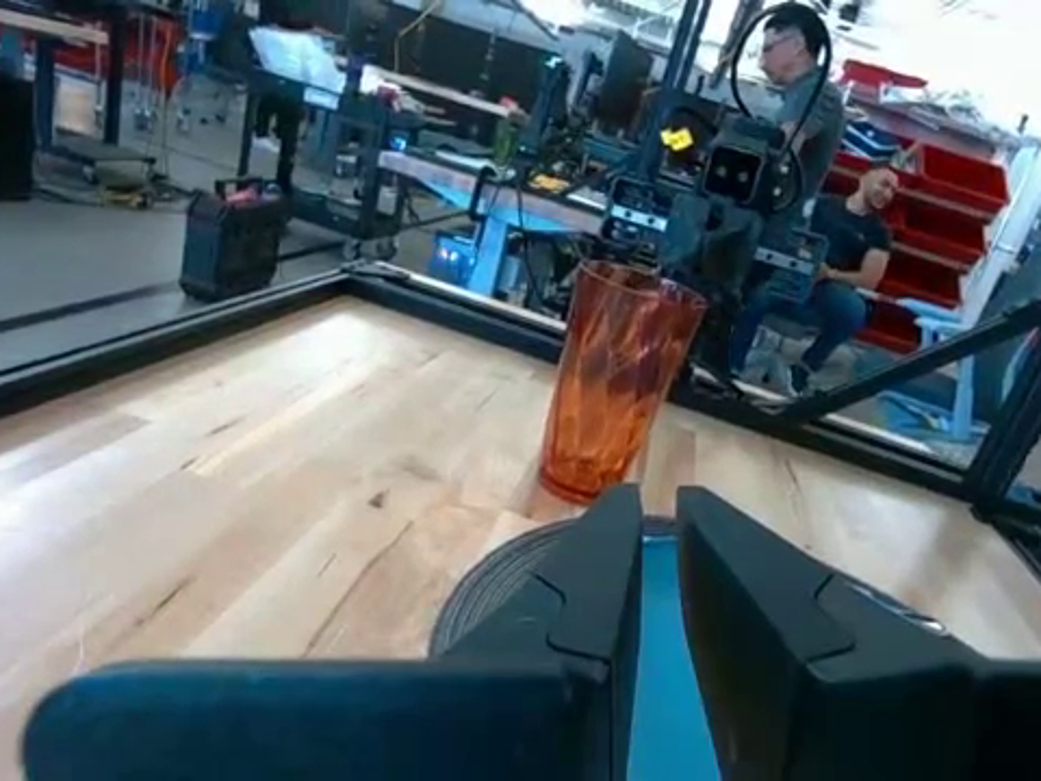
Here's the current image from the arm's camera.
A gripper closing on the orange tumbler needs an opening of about 7.6cm.
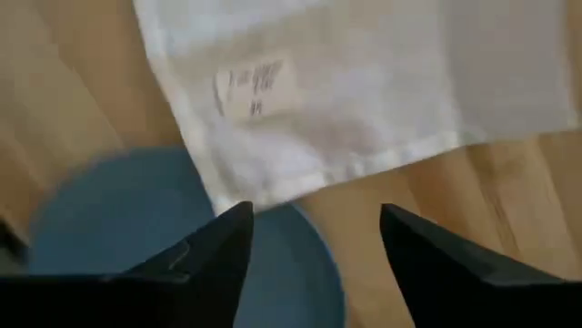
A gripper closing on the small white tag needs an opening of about 3.8cm.
